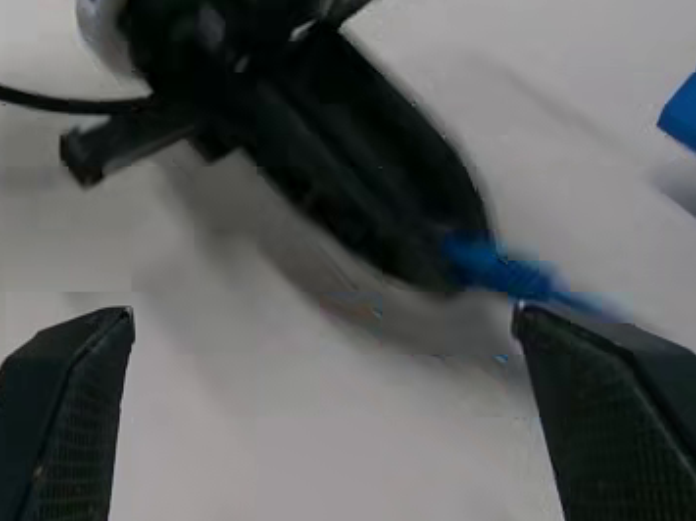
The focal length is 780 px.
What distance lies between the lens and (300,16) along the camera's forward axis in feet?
0.614

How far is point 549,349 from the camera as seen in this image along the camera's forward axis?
0.099m

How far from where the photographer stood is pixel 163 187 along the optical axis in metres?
0.256

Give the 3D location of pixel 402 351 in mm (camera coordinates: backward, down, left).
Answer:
(-217, 25, -15)

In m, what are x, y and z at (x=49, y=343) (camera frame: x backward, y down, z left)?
(-0.081, 0.009, 0.032)

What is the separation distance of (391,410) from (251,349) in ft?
0.138

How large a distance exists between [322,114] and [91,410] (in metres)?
0.129

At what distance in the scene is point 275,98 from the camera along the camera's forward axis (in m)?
0.192

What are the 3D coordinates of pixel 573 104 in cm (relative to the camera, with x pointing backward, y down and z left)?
(-30.4, -5.9, -8.4)

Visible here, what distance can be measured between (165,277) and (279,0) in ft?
0.301

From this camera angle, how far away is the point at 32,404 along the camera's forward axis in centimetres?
6.9

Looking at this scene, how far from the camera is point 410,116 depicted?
20.5 cm

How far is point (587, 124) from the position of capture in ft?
0.970

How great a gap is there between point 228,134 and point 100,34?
4.2 centimetres

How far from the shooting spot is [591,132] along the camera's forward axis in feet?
0.960

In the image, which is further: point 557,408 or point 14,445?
point 557,408

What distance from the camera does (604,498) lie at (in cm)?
8.3

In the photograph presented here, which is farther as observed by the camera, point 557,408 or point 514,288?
point 514,288

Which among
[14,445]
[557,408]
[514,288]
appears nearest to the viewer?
[14,445]

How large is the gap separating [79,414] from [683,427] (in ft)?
0.183

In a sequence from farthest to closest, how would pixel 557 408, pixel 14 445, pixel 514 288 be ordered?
1. pixel 514 288
2. pixel 557 408
3. pixel 14 445

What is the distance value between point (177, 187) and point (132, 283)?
0.142 feet
